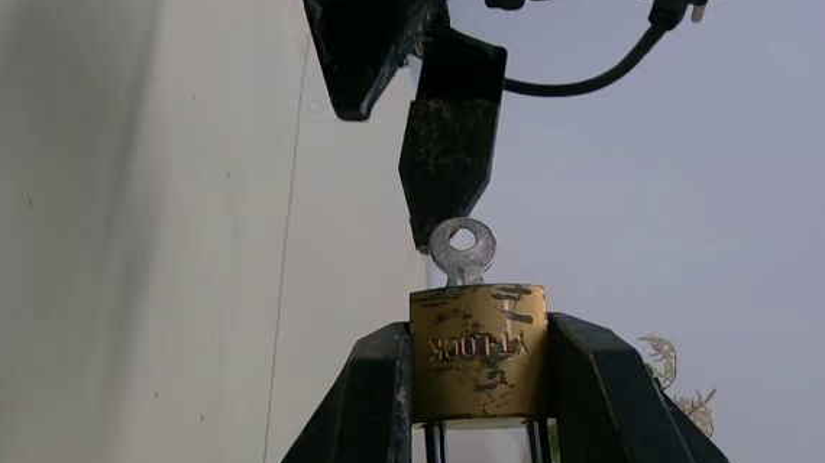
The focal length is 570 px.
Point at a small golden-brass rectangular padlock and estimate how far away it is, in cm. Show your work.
Pixel: (476, 334)
Endpoints: (477, 285), (481, 417)
Apparent size = sqrt((481 - 477)^2 + (417 - 285)^2) = 132 px
Physical size: about 2.2 cm
Depth = focal length * physical size / apparent size = 570 * 2.2 / 132 = 9.5 cm
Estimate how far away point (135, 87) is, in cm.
21.9
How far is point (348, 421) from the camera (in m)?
0.070
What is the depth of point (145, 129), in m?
0.222
